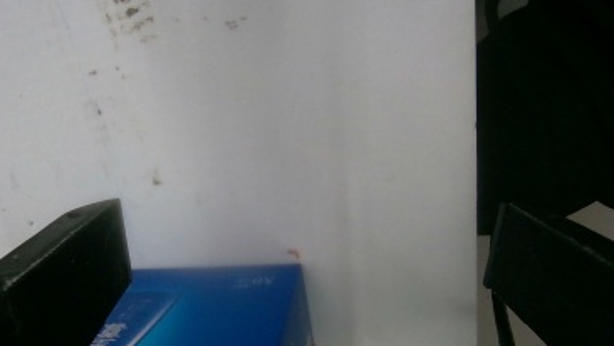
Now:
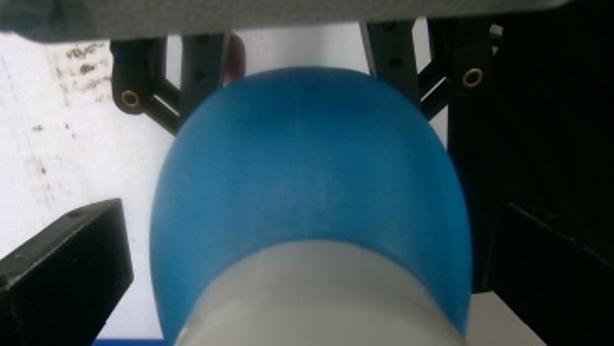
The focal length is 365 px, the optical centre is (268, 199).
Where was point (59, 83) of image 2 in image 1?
[109, 27]
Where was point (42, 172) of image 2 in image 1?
[98, 113]
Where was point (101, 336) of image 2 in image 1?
[155, 266]
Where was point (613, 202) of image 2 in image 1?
out of view
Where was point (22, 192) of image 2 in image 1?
[83, 133]
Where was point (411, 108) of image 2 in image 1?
moved
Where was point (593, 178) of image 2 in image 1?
out of view
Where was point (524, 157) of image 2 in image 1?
[573, 77]
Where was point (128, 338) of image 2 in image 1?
[178, 267]
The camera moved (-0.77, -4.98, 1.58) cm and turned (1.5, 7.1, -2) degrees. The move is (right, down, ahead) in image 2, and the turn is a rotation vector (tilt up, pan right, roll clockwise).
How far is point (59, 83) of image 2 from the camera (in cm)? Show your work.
In image 1: (109, 27)
Lens distortion: small
Corrected for the turn = (109, 27) rotated by (-1.5, -7.1, 2) degrees = (61, 22)
Parallax in y = 22 - 83 = -61 px
Pixels from centre = 22 - 199 = -177 px
Depth = (focal length * move down - pixels from centre * move ahead) / parallax = (365 * (-4.98) - (-177) * 1.58) / (-61) = (-1817.7 - (-279.66)) / (-61) = -1538.04 / (-61) = 25.2 cm
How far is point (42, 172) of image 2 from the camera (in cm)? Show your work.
In image 1: (98, 113)
Lens distortion: small
Corrected for the turn = (98, 113) rotated by (-1.5, -7.1, 2) degrees = (44, 110)
Parallax in y = 110 - 172 = -62 px
Pixels from centre = 110 - 199 = -89 px
Depth = (focal length * move down - pixels from centre * move ahead) / parallax = (365 * (-4.98) - (-89) * 1.58) / (-62) = (-1817.7 - (-140.62)) / (-62) = -1677.08 / (-62) = 27.0 cm
